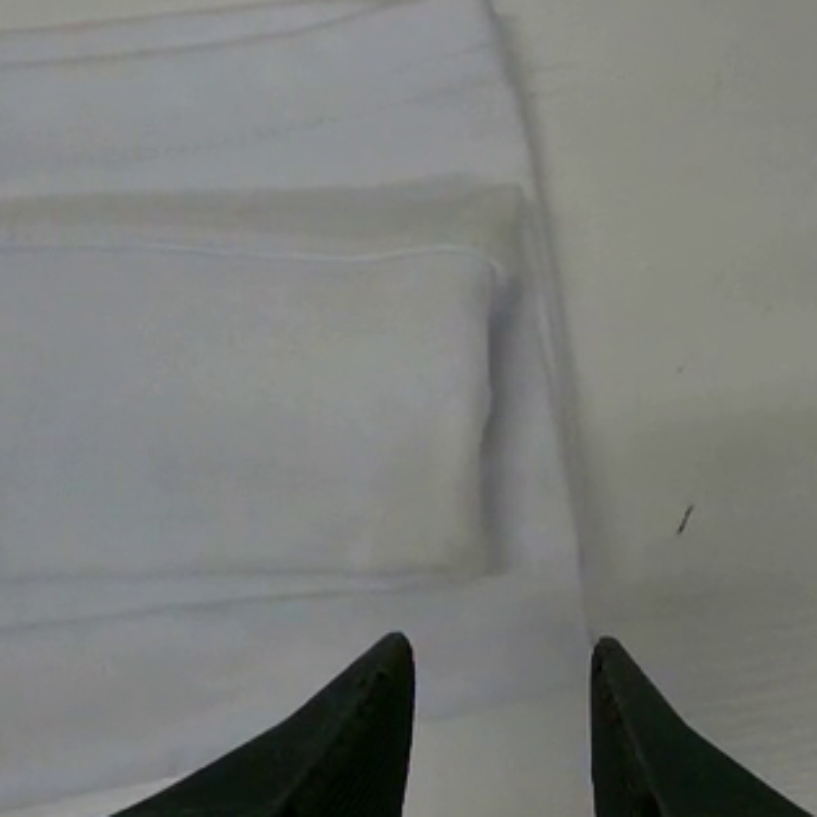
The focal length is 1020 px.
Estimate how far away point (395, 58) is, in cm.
22.6
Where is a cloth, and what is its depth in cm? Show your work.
Position in the image: (128, 369)
Endpoints: (70, 32), (145, 778)
Size in the image = sqrt((145 - 70)^2 + (778 - 32)^2) = 750 px
Physical size: about 16.1 cm
Distance = focal length * physical size / size in the image = 1020 * 16.1 / 750 = 21.9 cm
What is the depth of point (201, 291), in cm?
21.9
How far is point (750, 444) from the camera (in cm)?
23.7
